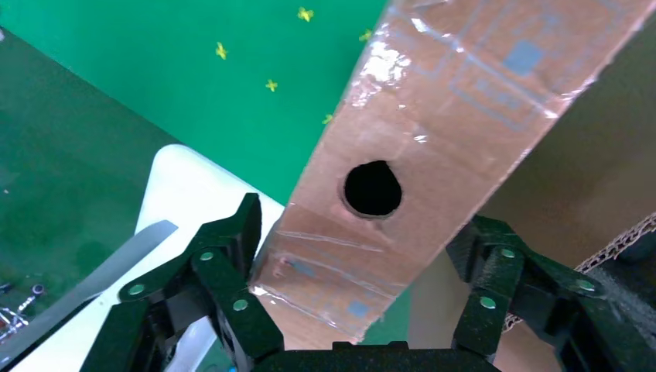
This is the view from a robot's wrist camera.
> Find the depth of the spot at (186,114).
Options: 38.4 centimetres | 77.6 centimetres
38.4 centimetres
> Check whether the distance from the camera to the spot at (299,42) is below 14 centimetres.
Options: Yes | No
No
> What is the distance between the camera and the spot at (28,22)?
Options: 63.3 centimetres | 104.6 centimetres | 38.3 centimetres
38.3 centimetres
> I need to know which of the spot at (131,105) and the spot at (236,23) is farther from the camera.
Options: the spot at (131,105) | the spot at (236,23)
the spot at (131,105)
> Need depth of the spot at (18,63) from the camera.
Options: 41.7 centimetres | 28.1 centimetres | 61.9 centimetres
41.7 centimetres
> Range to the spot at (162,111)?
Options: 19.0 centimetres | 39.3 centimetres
39.3 centimetres
